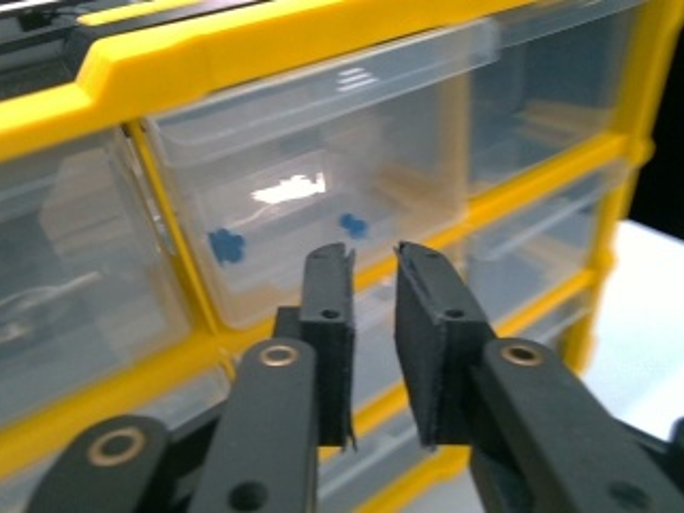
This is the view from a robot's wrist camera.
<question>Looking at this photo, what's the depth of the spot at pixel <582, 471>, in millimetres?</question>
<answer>55 millimetres</answer>
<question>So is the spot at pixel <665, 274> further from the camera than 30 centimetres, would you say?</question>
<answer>Yes</answer>
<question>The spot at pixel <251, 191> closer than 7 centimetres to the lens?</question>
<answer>No</answer>
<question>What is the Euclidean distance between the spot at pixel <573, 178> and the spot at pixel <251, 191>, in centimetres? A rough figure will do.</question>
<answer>18 centimetres</answer>
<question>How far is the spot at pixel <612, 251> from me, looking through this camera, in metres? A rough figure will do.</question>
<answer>0.31 metres</answer>
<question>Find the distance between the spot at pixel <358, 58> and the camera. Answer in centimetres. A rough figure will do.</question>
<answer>14 centimetres</answer>
